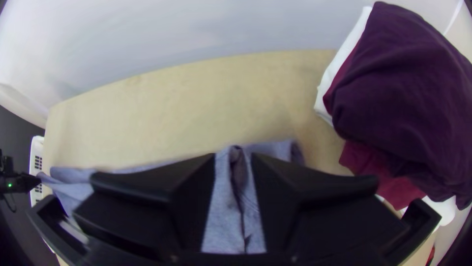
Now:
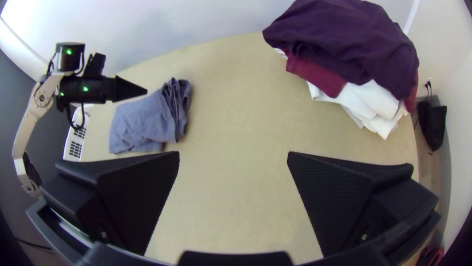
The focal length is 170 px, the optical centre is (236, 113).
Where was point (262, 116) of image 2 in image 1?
hidden
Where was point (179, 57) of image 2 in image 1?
[125, 94]
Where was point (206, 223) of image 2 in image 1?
out of view
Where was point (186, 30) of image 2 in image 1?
[137, 42]
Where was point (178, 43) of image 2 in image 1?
[127, 61]
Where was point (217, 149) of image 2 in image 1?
out of view
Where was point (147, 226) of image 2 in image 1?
on the gripper
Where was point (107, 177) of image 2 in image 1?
on the gripper
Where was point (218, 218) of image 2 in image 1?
out of view
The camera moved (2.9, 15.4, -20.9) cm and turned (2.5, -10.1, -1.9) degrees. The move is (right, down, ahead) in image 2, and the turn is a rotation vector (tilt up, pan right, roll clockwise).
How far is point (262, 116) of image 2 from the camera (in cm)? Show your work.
In image 1: hidden, so can't triangulate
Depth ≈ 34.7 cm
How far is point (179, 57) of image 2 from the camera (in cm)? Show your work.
In image 1: (125, 94)
Lens distortion: too large to triangulate
Depth ≈ 51.7 cm
